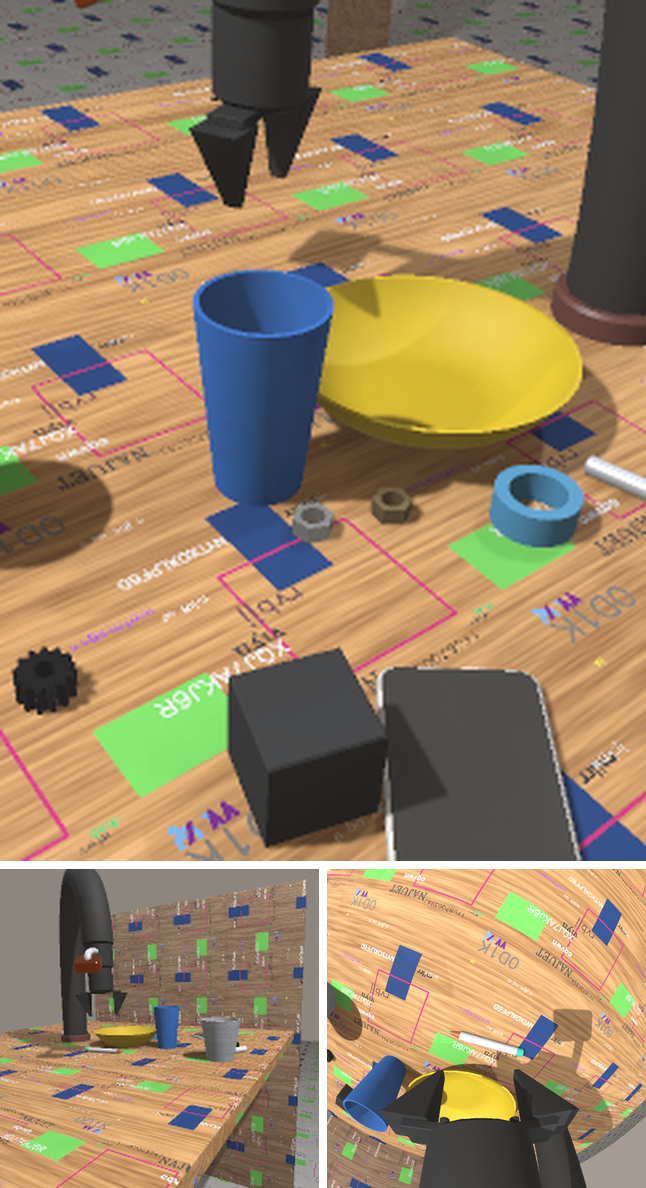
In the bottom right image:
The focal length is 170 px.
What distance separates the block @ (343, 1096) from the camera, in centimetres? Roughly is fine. ~25 cm
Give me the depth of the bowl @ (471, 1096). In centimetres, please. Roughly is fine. ~28 cm
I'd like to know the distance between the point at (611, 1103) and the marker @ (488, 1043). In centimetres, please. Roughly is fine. ~40 cm
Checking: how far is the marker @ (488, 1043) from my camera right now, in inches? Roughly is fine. ~9 in
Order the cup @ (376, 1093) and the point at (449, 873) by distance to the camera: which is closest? the point at (449, 873)
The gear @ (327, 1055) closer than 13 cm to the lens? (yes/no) no
